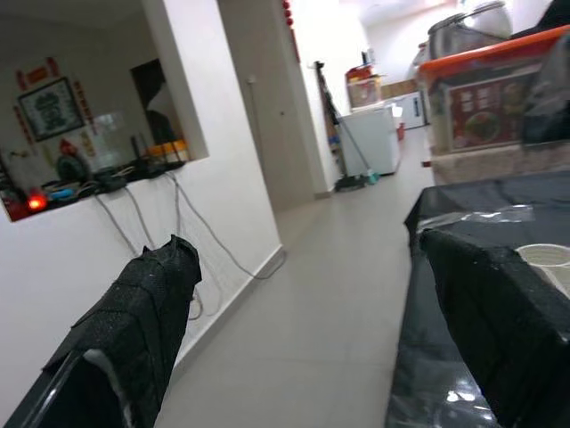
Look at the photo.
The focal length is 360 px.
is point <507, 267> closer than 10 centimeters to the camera Yes.
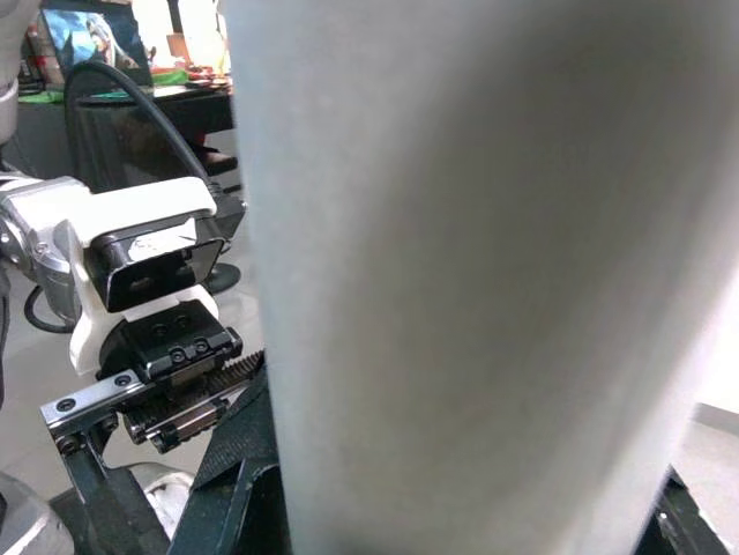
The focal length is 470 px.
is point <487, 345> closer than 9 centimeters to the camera Yes.
